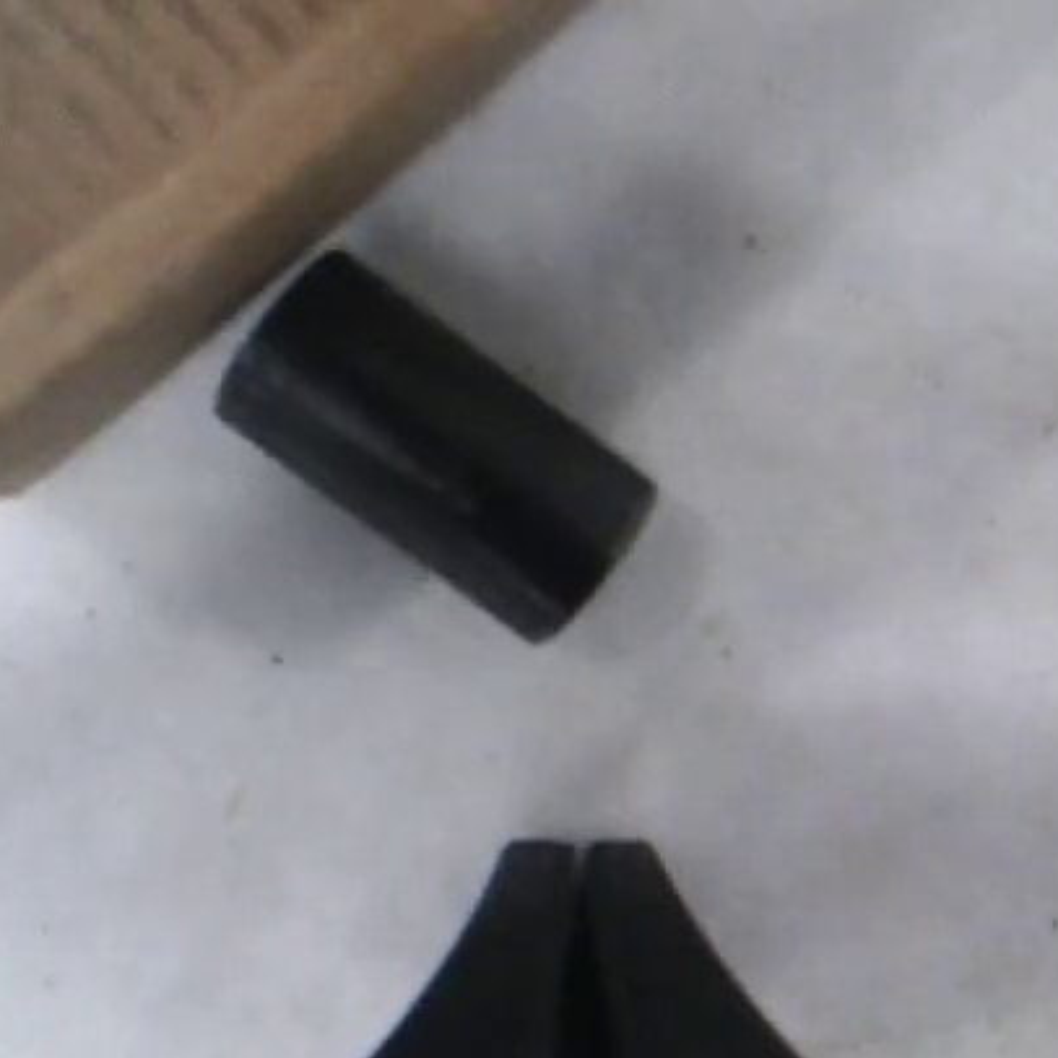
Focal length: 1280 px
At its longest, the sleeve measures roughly 3 cm.
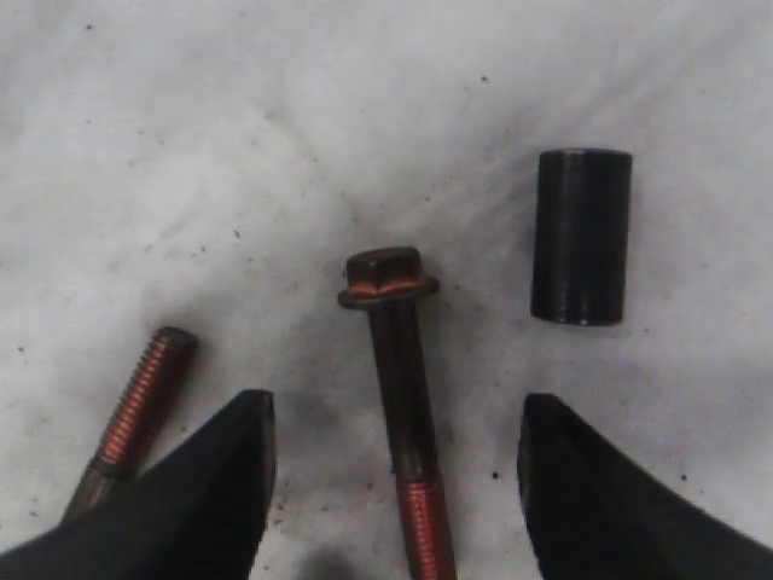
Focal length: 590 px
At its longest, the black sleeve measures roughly 3 cm.
